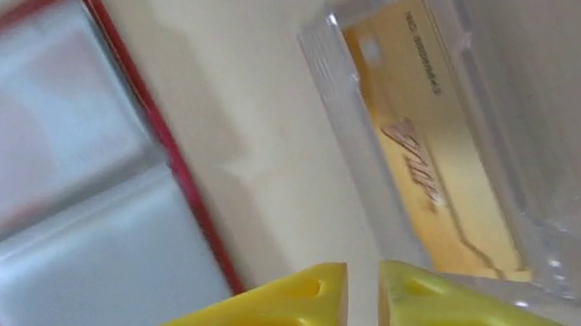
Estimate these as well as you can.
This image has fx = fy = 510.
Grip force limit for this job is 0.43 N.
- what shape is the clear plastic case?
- It's a long rectangle.
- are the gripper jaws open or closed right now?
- They're slightly open, with a narrow gap between the tips.
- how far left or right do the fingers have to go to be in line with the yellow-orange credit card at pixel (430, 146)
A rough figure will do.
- 0.02 meters right to line up with the yellow-orange credit card at pixel (430, 146).
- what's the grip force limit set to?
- 0.43 N
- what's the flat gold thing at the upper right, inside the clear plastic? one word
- Card
